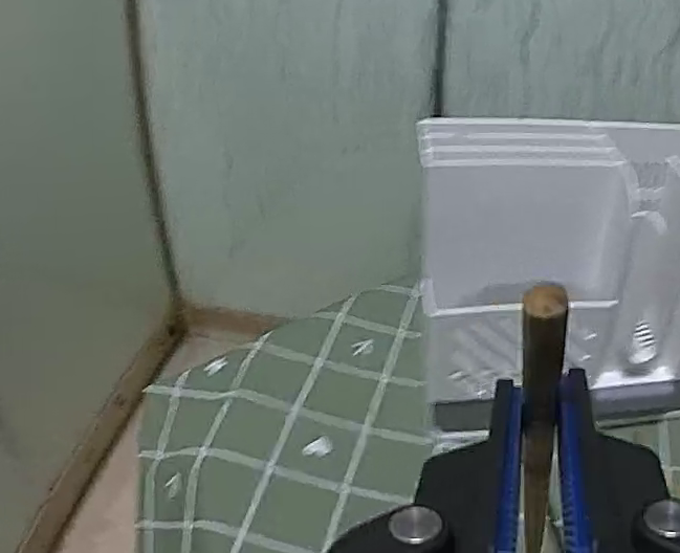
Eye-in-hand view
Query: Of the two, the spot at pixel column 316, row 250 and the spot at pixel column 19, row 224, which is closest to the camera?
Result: The spot at pixel column 19, row 224
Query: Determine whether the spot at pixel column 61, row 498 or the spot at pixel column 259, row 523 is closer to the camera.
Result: The spot at pixel column 259, row 523
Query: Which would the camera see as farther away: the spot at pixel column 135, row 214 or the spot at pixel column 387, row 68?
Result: The spot at pixel column 135, row 214
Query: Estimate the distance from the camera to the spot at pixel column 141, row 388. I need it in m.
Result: 1.064 metres
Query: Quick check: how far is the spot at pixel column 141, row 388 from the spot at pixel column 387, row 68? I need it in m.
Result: 0.663 metres
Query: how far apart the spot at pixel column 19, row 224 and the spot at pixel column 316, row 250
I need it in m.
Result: 0.450 metres
